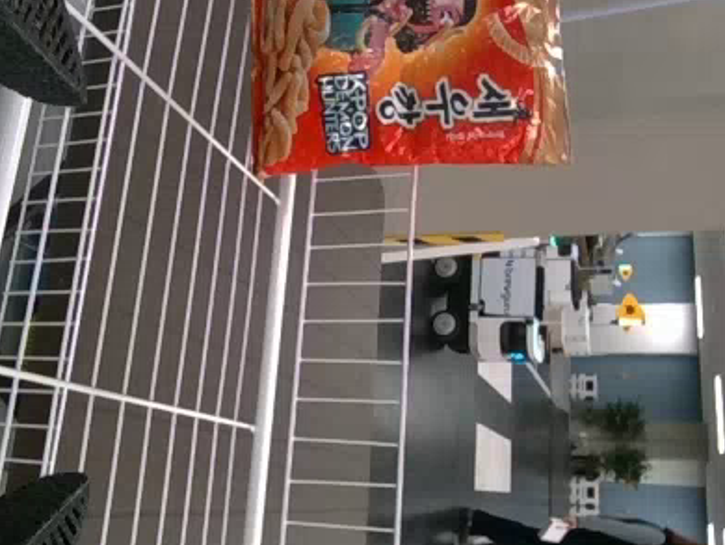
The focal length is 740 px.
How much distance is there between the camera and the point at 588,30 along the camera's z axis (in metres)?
1.593

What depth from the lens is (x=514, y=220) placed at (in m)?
2.087

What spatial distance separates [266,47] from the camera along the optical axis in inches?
18.95

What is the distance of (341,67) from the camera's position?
46.5cm

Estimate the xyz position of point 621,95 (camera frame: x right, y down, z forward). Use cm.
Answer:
(54.3, -37.1, 152.7)

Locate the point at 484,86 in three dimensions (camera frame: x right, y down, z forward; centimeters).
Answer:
(7.8, -11.9, 47.0)

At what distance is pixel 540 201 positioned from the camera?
1.967 metres

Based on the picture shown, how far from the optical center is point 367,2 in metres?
0.456

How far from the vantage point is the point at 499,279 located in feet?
13.431

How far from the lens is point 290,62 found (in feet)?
1.544

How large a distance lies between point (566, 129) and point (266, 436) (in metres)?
0.289

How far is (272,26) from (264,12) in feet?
0.042

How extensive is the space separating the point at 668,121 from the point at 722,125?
10.9 centimetres

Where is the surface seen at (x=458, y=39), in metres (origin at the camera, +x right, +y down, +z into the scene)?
(0.061, -0.148, 0.468)

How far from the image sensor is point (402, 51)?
1.536 feet
